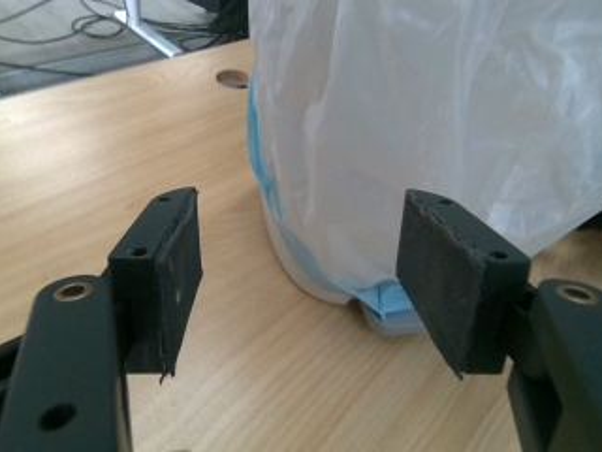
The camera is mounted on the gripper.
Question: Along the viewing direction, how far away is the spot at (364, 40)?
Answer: 160 mm, roughly.

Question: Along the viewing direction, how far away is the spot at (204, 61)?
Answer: 537 mm, roughly.

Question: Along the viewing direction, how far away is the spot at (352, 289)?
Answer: 269 mm, roughly.

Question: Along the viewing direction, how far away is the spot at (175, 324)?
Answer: 87 mm, roughly.

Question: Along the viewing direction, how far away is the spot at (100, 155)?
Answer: 374 mm, roughly.

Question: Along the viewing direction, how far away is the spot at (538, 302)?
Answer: 74 mm, roughly.

